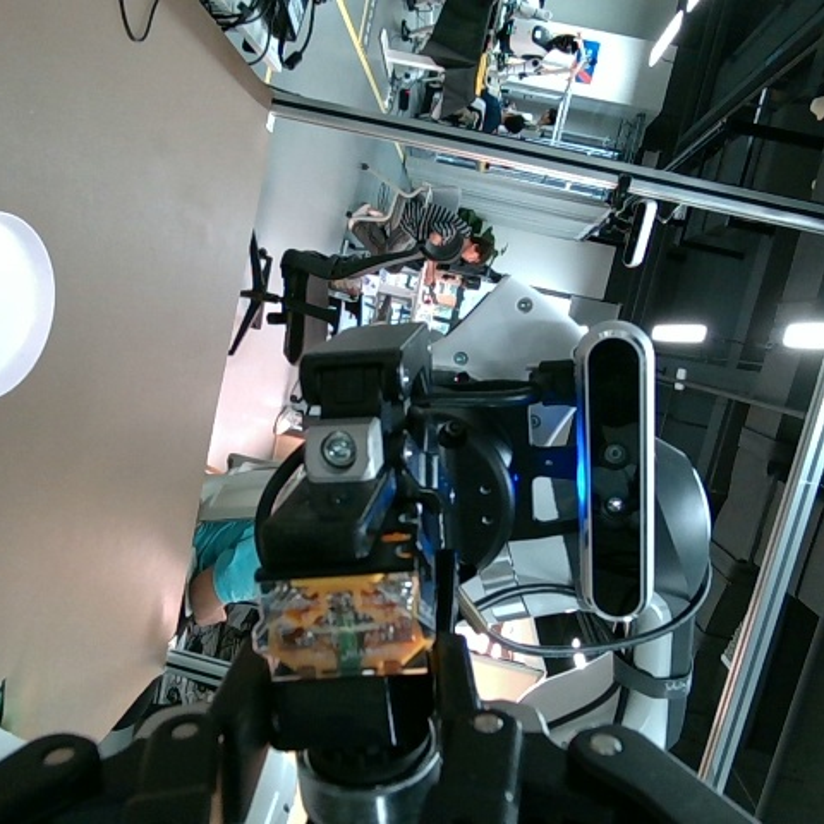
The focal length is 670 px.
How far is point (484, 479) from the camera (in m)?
0.240
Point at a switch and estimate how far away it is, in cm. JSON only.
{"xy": [347, 627], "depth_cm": 13.8}
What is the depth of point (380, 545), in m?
0.152
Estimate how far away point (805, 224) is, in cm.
116.7
